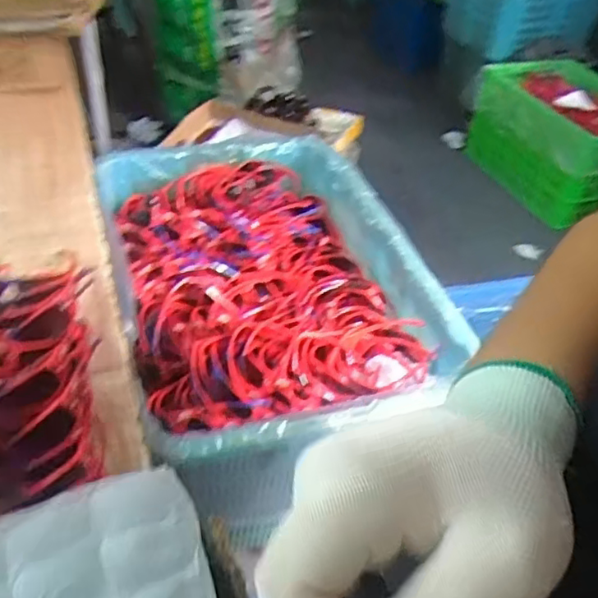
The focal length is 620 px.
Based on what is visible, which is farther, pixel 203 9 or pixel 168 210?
pixel 203 9

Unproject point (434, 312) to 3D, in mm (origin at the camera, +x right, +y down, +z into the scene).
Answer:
(200, 20, 911)

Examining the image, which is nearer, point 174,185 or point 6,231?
point 6,231

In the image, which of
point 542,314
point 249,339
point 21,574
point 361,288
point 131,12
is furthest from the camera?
point 131,12

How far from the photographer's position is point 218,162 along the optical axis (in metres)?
1.205

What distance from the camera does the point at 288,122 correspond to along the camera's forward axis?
1.962m

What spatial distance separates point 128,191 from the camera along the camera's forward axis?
1159 mm

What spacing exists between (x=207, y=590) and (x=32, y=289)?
1.364 ft

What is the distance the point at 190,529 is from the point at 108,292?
1.401 feet

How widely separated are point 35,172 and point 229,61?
177.6 cm

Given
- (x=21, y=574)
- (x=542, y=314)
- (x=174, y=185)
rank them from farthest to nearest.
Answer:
(x=174, y=185) > (x=21, y=574) > (x=542, y=314)

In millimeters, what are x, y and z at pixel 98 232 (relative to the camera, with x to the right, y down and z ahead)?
(-285, -94, 880)

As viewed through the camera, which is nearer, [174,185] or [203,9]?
[174,185]

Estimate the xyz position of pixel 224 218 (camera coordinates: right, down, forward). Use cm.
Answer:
(-13.4, -14.4, 111.2)

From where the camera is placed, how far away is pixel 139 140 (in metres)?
2.717

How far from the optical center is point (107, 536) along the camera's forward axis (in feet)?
1.360

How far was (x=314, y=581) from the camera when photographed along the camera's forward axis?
171mm

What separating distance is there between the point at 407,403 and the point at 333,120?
1628mm

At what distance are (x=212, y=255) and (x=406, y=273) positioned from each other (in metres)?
0.319

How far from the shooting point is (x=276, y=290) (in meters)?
1.022

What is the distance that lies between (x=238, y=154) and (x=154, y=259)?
12.65 inches

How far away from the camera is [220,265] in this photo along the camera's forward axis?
1.025 metres

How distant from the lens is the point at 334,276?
107.7cm
